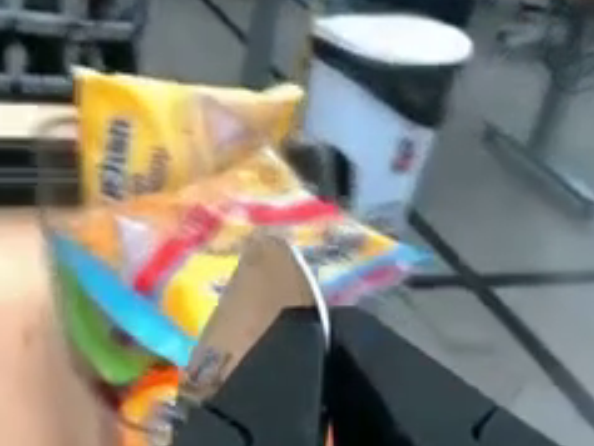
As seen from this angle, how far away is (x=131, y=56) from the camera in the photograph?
86.49 inches

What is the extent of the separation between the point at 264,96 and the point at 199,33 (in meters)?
3.264

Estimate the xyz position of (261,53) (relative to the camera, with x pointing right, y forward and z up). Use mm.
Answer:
(-124, 2704, 569)

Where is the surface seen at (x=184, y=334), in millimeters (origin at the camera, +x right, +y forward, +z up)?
(-45, 316, -44)

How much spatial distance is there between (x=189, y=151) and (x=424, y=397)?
37.0 cm

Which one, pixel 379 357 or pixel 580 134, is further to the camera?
pixel 580 134

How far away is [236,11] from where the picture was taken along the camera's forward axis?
4045mm

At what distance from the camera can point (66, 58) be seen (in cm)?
213.9

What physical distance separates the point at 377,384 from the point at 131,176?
0.367 metres

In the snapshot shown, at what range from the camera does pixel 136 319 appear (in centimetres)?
32.9

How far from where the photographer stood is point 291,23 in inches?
108.78

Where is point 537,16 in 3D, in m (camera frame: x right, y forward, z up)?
(1.406, 4.831, 1.222)

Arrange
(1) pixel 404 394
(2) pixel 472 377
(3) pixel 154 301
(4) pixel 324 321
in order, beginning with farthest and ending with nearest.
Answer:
(2) pixel 472 377 → (3) pixel 154 301 → (4) pixel 324 321 → (1) pixel 404 394

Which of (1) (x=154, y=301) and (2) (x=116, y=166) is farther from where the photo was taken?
(2) (x=116, y=166)

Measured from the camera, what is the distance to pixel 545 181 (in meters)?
3.022

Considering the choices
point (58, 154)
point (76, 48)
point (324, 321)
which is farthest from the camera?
point (76, 48)

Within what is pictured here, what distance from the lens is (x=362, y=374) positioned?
0.276ft

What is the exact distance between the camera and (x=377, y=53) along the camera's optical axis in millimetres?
2012

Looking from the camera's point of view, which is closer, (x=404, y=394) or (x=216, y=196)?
(x=404, y=394)

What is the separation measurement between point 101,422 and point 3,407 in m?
0.050

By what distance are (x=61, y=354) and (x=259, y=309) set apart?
0.340 meters

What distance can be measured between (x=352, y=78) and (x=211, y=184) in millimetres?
1724

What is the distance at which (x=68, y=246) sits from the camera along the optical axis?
36.4 centimetres
